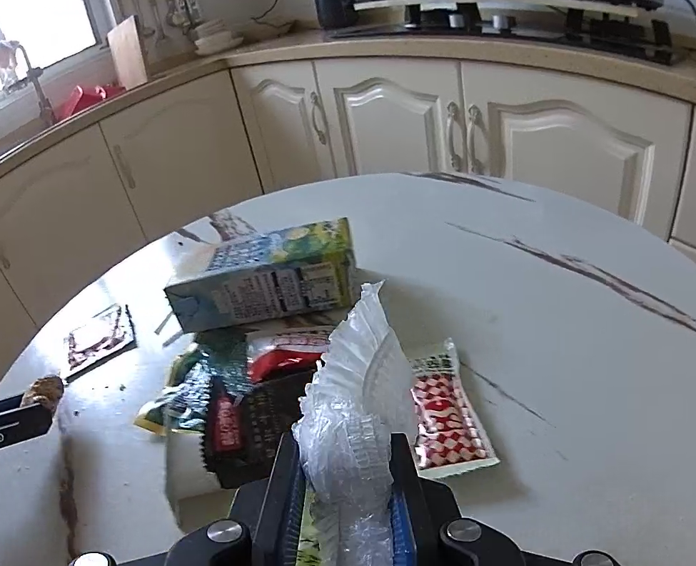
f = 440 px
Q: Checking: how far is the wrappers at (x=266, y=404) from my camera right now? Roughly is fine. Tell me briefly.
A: I'd estimate 0.20 meters.
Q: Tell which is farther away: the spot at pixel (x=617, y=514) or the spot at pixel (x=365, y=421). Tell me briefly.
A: Looks like the spot at pixel (x=617, y=514).
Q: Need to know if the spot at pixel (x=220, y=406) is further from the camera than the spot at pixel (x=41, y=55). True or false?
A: False.
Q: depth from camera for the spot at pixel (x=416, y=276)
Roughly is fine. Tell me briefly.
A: The spot at pixel (x=416, y=276) sits about 0.30 meters away.
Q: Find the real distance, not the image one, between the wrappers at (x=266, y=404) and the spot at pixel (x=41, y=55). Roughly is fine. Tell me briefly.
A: It's about 1.97 meters.
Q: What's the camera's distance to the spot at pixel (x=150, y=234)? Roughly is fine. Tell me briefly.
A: It's about 1.30 meters away.
